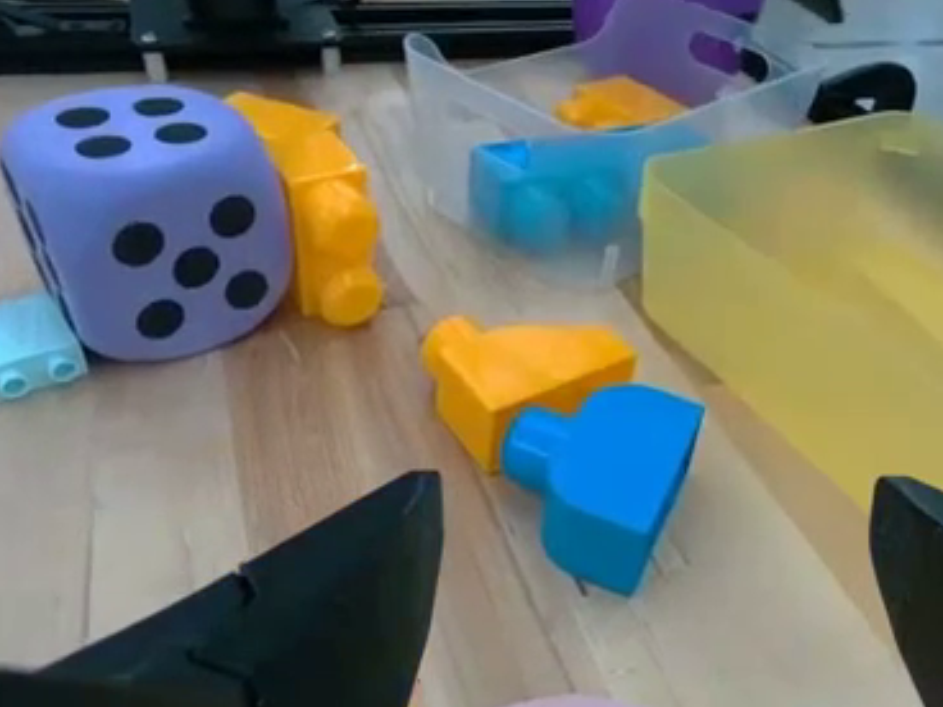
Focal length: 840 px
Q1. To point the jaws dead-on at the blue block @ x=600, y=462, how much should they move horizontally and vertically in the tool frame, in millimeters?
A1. It's 6mm left and 65mm down in the gripper's frame.

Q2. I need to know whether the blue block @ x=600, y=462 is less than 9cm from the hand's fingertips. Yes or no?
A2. No.

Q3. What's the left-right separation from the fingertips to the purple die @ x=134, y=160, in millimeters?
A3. Approximately 161mm left.

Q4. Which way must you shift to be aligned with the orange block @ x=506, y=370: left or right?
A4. Left, as far as I can tell.

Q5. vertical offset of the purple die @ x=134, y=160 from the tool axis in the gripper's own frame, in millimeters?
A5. Move 22mm up.

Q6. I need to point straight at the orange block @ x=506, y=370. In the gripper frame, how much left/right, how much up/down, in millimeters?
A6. Move the gripper 38mm left and 48mm down.

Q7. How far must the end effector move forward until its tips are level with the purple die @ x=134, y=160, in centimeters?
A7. About 18.8cm, forward only.

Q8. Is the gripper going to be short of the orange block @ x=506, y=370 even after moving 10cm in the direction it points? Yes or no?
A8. Yes.

